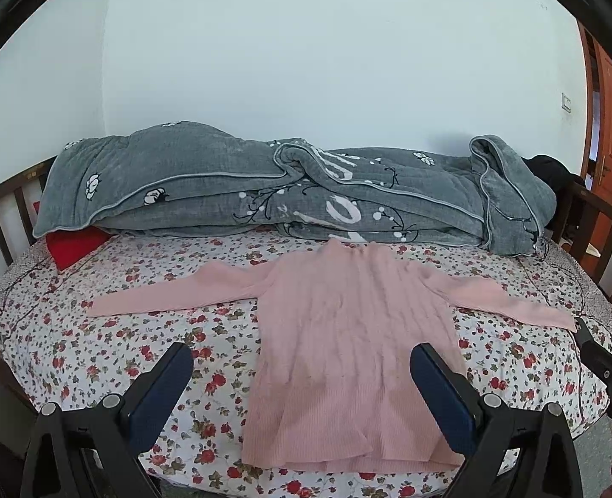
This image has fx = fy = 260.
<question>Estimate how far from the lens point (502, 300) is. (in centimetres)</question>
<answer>44.7 cm.</answer>
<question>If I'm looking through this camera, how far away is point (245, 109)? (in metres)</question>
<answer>0.862 m.</answer>
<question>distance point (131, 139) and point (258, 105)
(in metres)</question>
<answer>0.469 m.</answer>
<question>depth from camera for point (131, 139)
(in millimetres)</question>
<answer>688 mm.</answer>
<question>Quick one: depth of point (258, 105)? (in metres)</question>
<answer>0.857 m.</answer>
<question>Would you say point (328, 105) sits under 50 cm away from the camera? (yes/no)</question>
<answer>No.</answer>
